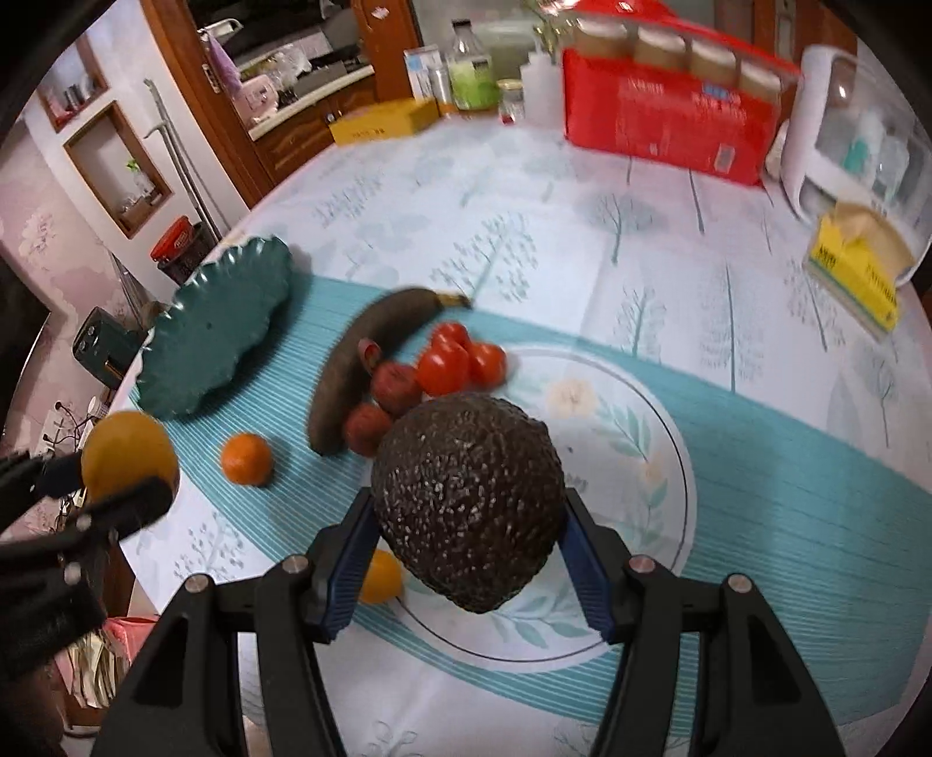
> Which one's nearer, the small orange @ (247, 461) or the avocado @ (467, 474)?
The avocado.
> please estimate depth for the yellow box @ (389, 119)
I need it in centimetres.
44.1 centimetres.
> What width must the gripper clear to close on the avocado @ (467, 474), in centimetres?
5.7 centimetres.
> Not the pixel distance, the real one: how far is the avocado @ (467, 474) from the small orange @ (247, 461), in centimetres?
18.7 centimetres.
